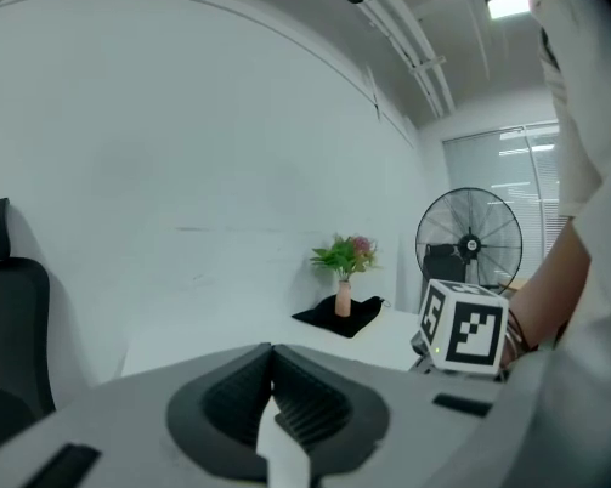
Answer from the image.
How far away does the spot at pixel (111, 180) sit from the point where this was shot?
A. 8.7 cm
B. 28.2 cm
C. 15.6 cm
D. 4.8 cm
B.
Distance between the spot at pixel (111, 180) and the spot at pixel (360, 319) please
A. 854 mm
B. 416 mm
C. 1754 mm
A.
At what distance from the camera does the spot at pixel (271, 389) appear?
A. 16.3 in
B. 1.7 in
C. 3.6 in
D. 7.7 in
C.
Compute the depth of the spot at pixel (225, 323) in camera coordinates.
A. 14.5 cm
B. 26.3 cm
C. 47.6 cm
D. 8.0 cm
C.
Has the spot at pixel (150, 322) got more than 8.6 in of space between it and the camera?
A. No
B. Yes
B.
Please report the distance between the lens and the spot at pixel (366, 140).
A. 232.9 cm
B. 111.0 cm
B.
